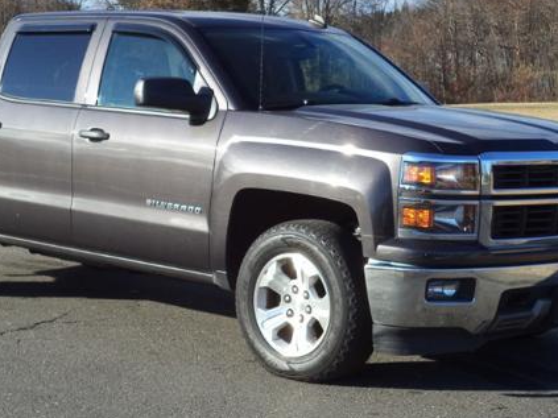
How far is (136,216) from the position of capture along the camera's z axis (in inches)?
240

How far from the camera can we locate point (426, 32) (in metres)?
54.2

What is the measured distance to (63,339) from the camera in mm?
6305

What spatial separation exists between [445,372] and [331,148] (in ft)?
4.83

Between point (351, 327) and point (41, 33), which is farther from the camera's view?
point (41, 33)

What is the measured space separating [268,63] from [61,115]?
1.35 m

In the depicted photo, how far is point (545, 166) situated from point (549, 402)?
1172mm

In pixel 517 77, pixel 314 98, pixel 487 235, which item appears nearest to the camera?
pixel 487 235

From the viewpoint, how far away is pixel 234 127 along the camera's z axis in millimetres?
5708

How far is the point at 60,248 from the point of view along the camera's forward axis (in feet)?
21.9

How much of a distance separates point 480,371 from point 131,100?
100.0 inches

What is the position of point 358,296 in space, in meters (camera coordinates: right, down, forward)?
(0.39, 0.43, 5.24)

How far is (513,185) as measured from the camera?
5.14m

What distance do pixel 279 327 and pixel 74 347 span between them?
4.36 feet

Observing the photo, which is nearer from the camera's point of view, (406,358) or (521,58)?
(406,358)

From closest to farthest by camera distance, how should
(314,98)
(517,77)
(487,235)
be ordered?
(487,235) → (314,98) → (517,77)

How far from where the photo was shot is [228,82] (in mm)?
5891

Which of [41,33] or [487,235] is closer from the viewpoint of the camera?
[487,235]

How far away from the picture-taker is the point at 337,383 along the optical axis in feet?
18.0

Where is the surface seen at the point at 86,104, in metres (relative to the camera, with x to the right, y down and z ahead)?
(-1.18, -0.64, 6.43)

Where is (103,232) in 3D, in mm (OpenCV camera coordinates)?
(-1050, 142, 6293)

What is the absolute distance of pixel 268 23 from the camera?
6651 millimetres

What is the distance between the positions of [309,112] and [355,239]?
76cm
